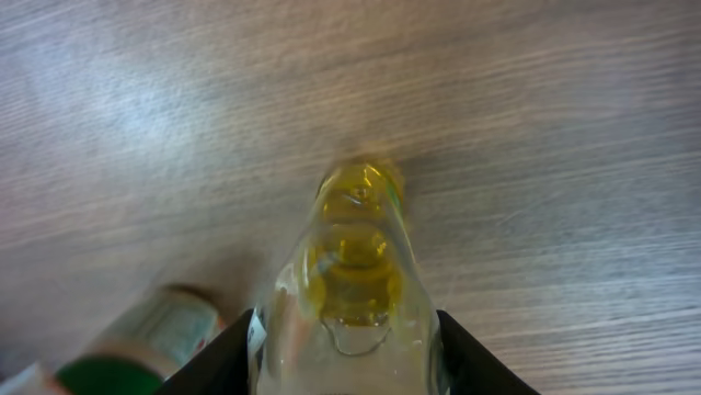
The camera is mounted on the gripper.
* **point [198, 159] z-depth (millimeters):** 194
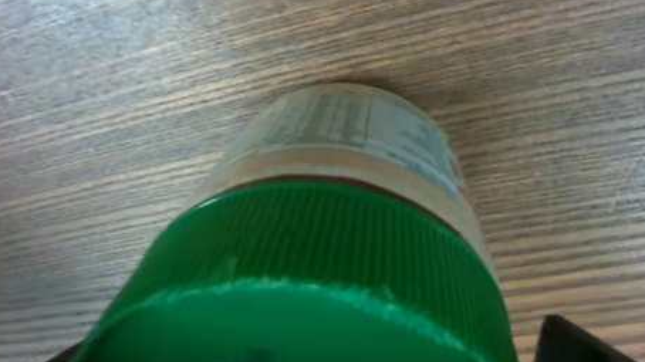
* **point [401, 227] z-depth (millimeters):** 63
